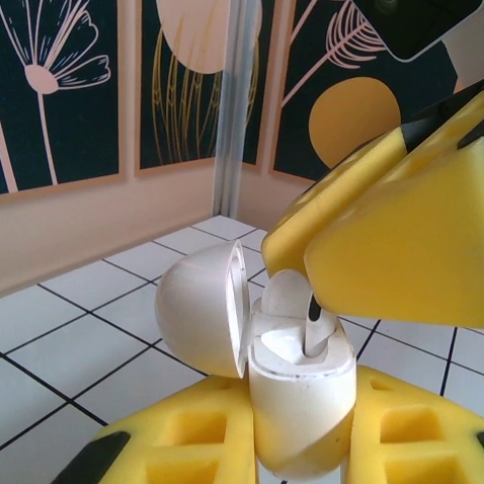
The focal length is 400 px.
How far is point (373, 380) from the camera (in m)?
0.089
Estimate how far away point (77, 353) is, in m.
0.415
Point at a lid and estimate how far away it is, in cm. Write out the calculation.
Pixel: (203, 306)
Opposite edges: (196, 252), (209, 373)
Size in pixels = sqrt((209 - 196)^2 + (373 - 252)^2) = 122 px
Real size ≈ 2.6 cm
Depth = focal length * real size / size in pixels = 400 * 2.6 / 122 = 8.5 cm
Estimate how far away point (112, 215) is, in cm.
65.1
